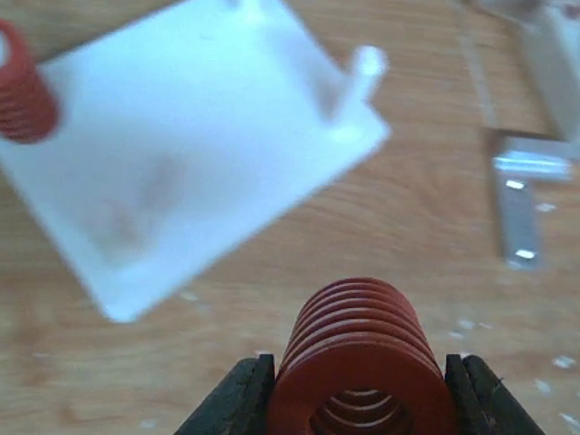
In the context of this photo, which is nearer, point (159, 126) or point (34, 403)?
point (34, 403)

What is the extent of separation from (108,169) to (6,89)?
0.177ft

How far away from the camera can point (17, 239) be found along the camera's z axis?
0.26 meters

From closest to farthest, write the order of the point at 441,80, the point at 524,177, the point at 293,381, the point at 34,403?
1. the point at 293,381
2. the point at 34,403
3. the point at 524,177
4. the point at 441,80

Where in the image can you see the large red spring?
(356, 400)

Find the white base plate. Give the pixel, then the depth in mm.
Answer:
[181,144], 263 mm

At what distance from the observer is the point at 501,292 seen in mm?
276

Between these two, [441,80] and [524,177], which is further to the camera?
[441,80]

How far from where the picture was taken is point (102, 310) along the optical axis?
0.25 metres

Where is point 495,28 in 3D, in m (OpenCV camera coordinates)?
(0.132, -0.121, 0.331)

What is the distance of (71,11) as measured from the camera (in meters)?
0.29

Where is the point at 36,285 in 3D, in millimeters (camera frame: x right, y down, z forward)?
(-108, 29, 250)

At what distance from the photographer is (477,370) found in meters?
0.08

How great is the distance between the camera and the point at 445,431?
82 mm

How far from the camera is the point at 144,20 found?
0.28 m

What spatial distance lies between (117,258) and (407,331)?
17.3cm

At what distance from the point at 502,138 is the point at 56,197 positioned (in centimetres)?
23.5

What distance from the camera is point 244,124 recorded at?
27.0 cm
